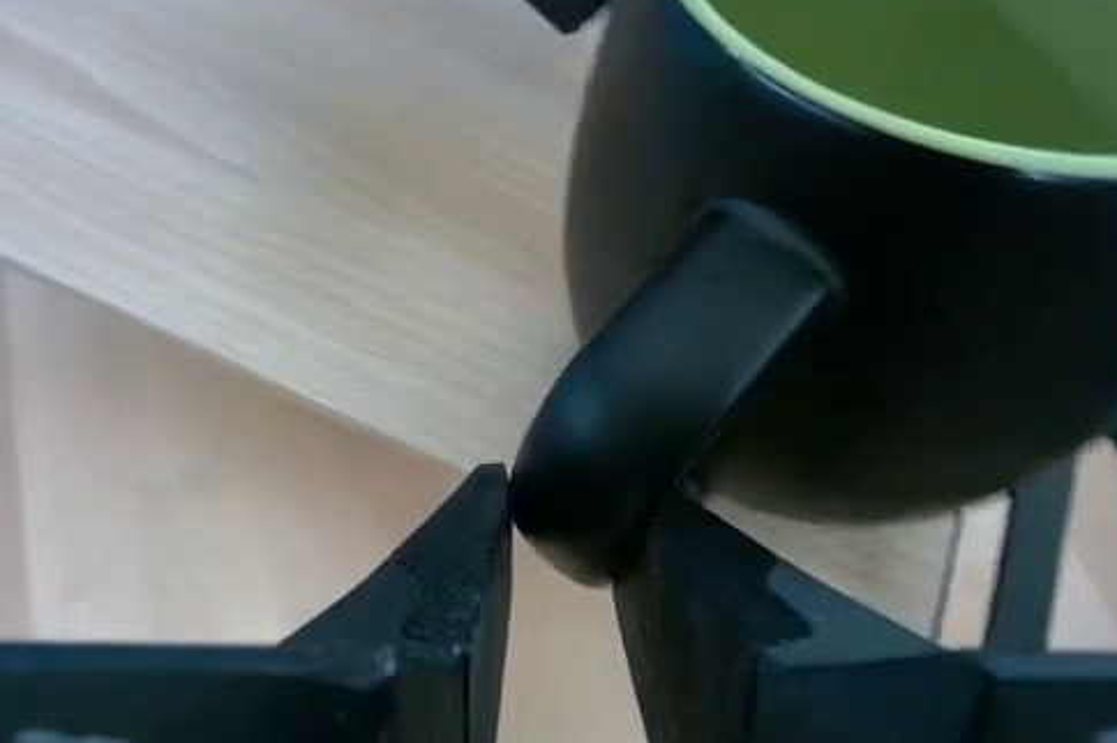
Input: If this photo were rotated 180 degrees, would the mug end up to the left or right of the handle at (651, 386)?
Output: Left
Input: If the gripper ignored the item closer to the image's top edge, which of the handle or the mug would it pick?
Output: The handle
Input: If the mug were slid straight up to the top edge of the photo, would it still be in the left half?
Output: No
